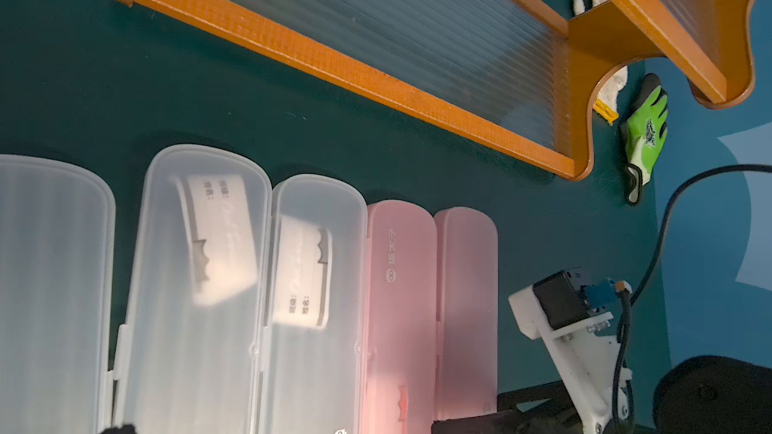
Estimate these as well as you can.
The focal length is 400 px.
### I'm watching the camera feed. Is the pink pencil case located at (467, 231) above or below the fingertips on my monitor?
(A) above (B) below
A

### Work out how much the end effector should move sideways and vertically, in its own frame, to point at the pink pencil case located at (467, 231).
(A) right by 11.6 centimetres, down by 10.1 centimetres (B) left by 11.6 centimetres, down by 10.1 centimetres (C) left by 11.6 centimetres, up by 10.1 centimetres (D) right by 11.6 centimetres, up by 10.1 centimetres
A

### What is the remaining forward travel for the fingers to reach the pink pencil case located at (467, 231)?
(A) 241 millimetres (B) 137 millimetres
A

